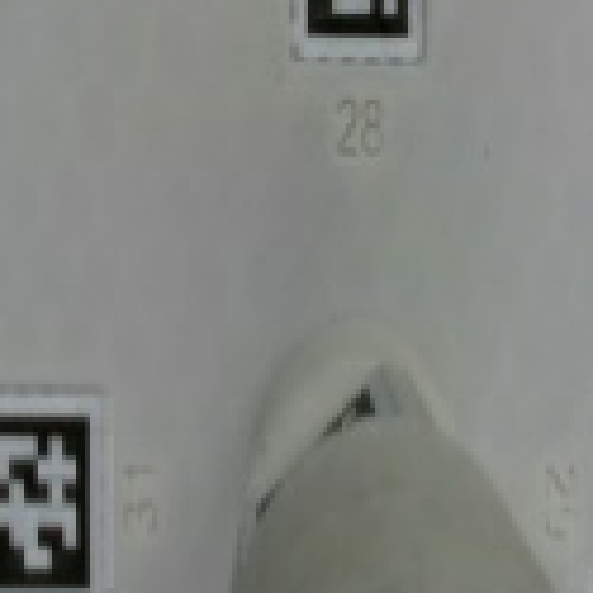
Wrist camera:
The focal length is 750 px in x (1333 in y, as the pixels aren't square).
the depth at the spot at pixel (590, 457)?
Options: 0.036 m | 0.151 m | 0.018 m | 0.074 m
0.151 m
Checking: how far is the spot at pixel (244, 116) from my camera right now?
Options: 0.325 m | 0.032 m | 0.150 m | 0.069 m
0.150 m
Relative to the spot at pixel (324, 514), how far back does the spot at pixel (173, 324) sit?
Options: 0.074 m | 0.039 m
0.074 m
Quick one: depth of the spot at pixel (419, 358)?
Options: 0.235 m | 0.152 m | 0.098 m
0.152 m
